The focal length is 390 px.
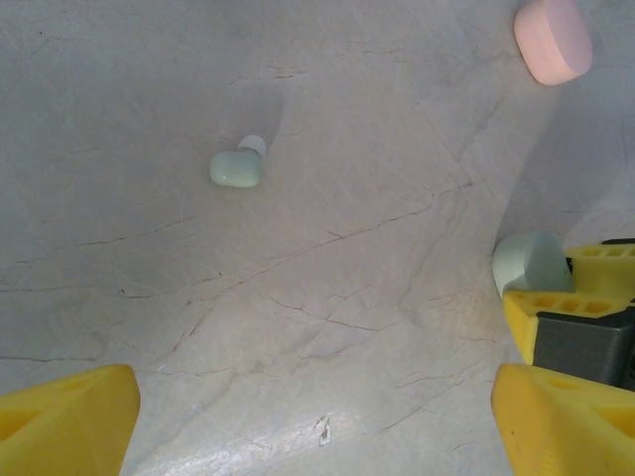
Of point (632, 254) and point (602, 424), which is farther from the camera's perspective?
point (632, 254)

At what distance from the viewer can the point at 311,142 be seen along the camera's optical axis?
18.6cm

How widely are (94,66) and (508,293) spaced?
230mm

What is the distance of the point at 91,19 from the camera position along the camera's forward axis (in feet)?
0.481

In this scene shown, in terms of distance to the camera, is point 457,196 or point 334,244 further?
point 457,196

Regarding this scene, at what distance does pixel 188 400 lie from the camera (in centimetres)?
15.4

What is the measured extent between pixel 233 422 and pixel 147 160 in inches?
4.43

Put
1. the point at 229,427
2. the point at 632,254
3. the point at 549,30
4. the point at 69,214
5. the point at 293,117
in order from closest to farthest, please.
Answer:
the point at 69,214 < the point at 229,427 < the point at 293,117 < the point at 632,254 < the point at 549,30

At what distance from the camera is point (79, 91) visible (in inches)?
5.64

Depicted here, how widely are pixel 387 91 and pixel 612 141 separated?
222 mm

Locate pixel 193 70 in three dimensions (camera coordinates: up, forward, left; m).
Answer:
(0.071, 0.163, 0.050)

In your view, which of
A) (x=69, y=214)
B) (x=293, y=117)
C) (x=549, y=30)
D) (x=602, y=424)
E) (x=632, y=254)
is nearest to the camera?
(x=602, y=424)

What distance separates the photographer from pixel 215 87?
16.7 centimetres

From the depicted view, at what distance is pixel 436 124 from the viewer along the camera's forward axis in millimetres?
222

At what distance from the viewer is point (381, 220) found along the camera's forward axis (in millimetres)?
201

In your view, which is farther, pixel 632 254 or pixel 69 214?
pixel 632 254

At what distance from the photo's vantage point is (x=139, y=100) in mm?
153

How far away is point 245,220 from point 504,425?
0.120 m

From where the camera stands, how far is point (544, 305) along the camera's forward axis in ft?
0.663

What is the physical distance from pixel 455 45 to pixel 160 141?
0.185m

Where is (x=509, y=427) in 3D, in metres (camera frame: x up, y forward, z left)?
(-0.041, 0.085, -0.043)

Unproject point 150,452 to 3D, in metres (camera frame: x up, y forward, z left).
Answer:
(-0.081, 0.146, 0.061)
